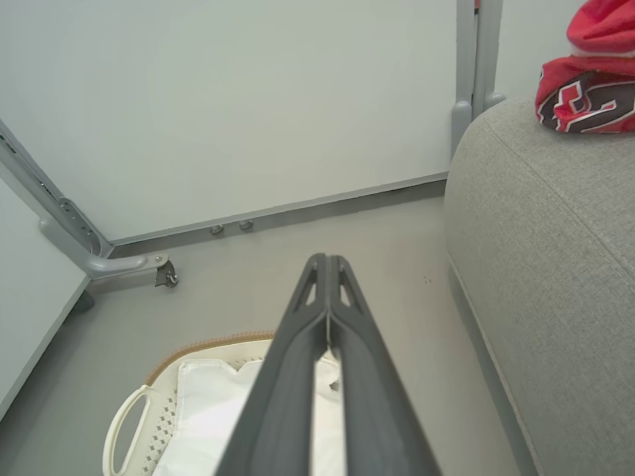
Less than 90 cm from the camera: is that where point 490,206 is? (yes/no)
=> Yes.
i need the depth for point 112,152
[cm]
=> 78.0 cm.
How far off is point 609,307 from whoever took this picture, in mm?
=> 210 mm.
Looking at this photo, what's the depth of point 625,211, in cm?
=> 23.2 cm.
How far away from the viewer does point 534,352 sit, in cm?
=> 27.9 cm.
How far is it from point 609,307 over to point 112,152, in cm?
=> 93.4 cm.
